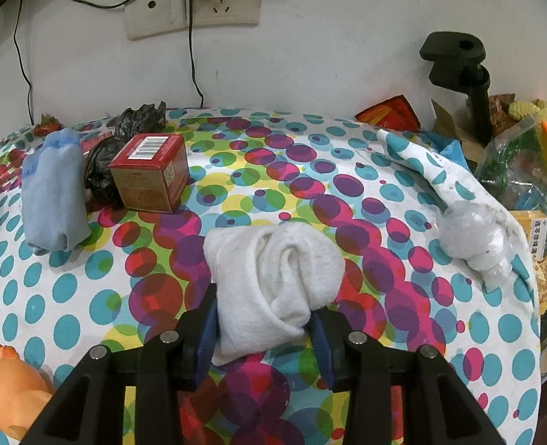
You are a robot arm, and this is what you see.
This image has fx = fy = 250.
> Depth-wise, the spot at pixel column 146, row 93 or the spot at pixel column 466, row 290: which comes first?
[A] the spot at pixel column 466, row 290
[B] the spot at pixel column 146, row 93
A
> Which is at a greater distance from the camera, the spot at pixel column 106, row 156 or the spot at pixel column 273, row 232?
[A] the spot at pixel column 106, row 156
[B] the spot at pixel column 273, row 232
A
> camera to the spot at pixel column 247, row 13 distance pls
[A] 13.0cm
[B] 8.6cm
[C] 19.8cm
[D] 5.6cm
C
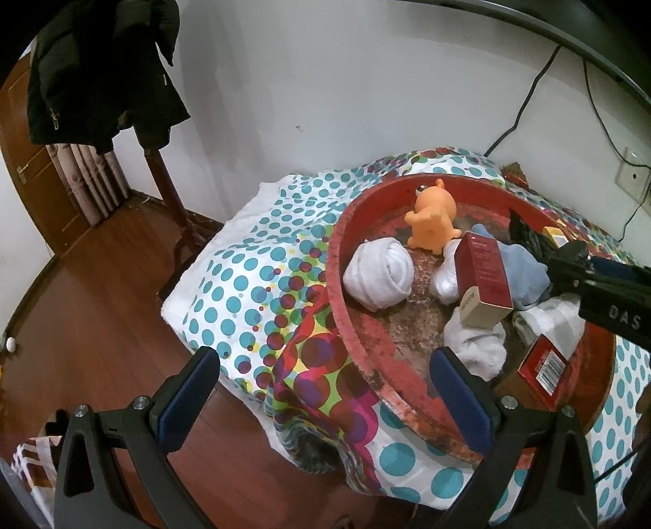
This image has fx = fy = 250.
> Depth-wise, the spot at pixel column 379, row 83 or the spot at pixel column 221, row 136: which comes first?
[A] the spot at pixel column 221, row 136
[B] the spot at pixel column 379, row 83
B
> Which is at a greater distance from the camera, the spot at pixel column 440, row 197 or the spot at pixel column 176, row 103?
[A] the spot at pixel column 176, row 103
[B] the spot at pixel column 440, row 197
A
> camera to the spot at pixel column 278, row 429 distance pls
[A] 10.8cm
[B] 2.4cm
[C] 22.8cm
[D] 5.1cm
C
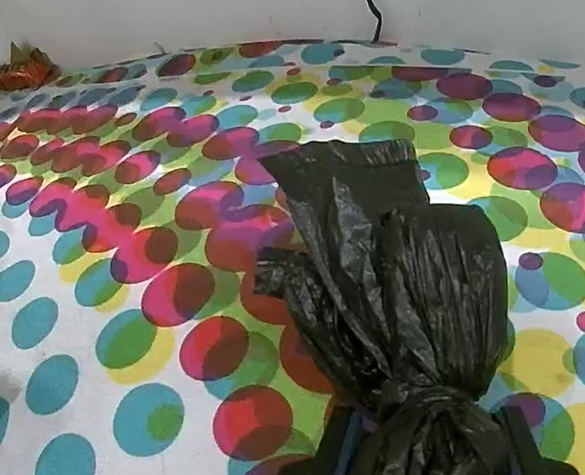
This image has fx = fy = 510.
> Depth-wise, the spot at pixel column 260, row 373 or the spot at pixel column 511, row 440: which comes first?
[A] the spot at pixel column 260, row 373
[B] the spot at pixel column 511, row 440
B
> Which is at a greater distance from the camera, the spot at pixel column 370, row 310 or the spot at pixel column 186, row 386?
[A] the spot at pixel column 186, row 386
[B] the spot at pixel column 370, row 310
A
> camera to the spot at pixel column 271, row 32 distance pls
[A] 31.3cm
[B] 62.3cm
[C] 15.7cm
A
